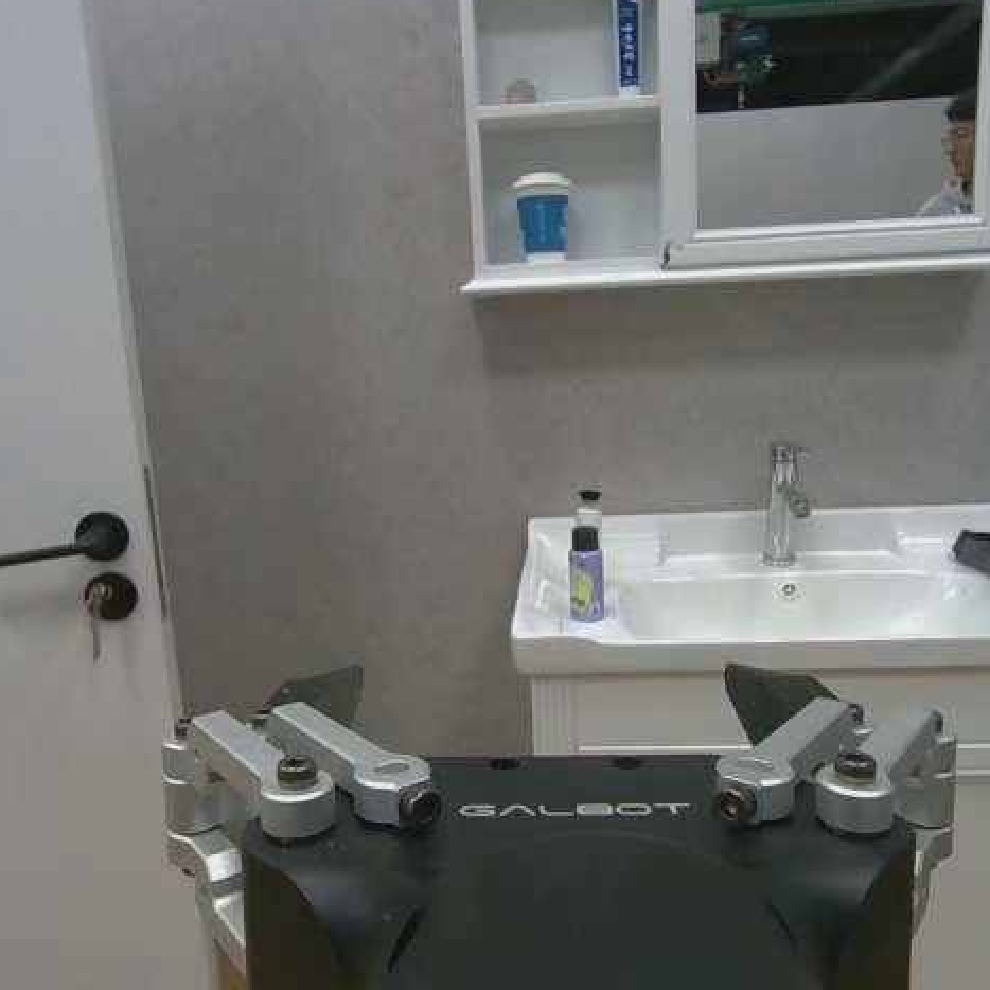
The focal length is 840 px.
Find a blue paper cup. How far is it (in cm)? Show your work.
Location: (539, 193)
Endpoints: (542, 172), (542, 261)
Apparent size = 261 - 172 = 89 px
Actual size ≈ 12.6 cm
Distance = focal length * actual size / apparent size = 840 * 12.6 / 89 = 118.9 cm
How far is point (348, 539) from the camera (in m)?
1.44
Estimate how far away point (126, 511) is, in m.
0.87
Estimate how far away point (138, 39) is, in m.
1.31
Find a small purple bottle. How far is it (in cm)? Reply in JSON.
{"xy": [588, 560], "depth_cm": 107.0}
